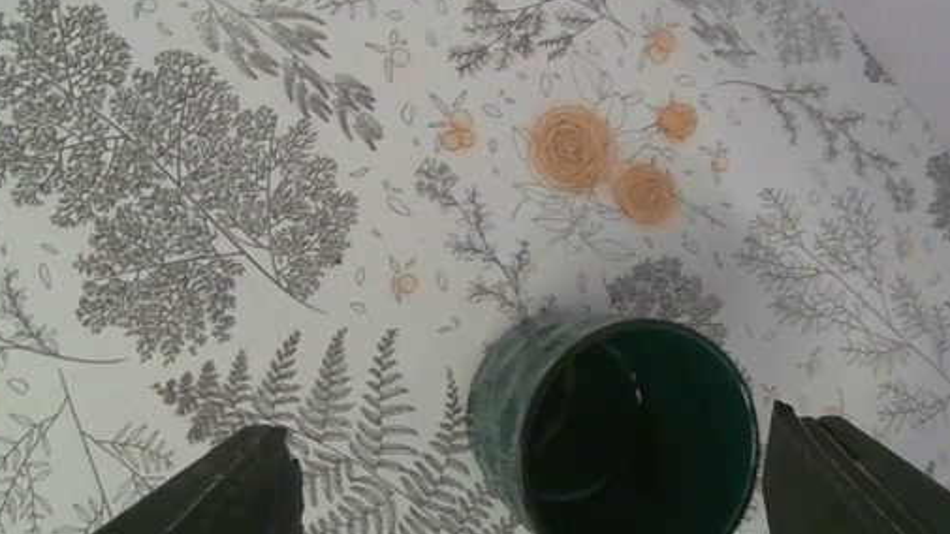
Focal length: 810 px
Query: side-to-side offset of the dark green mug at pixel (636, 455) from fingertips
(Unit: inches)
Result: 1.4 in right
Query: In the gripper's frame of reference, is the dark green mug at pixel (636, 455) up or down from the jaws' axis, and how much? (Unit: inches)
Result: 7.1 in down
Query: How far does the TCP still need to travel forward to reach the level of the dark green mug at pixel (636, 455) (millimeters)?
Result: 188 mm
